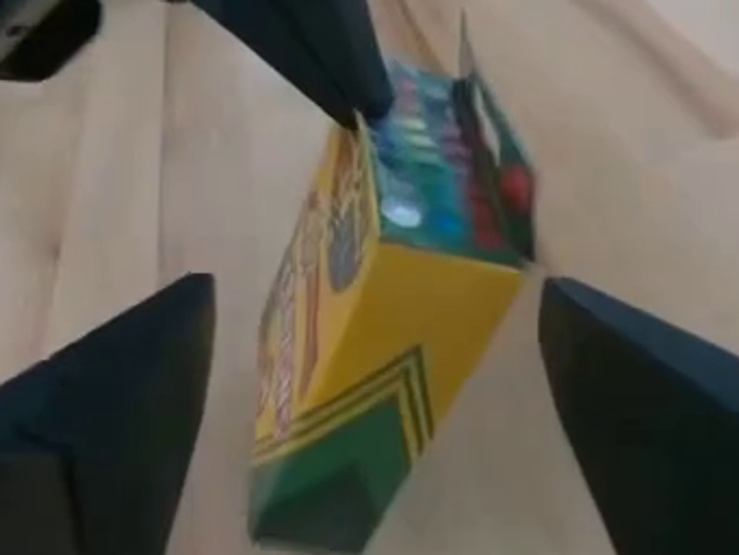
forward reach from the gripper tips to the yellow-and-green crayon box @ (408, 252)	0.8 cm.
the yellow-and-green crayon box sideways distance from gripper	Right 0.3 cm.
